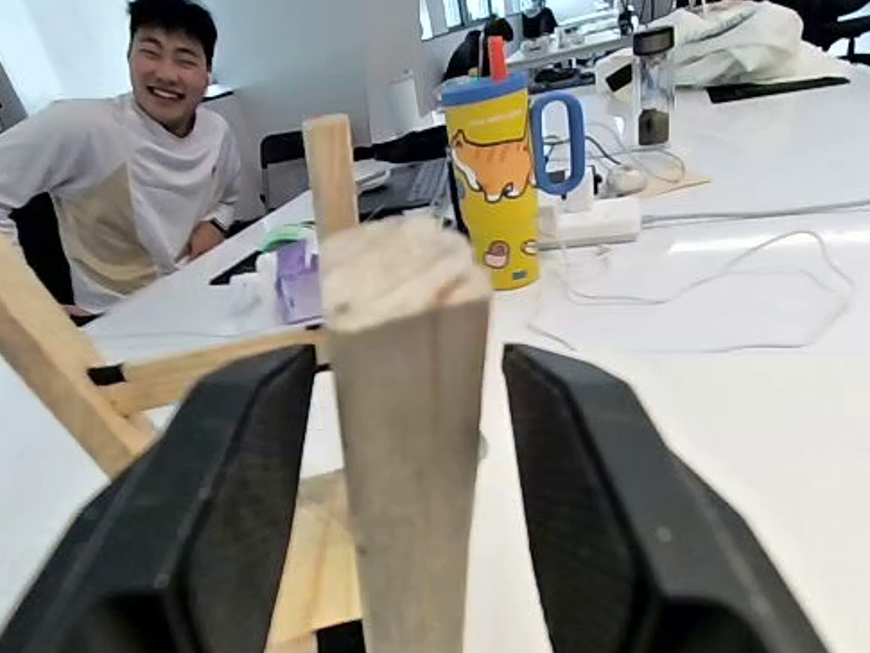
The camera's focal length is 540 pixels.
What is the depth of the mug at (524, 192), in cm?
54.3
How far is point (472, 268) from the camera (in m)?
0.090
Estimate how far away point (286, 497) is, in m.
0.084
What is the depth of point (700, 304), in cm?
47.9
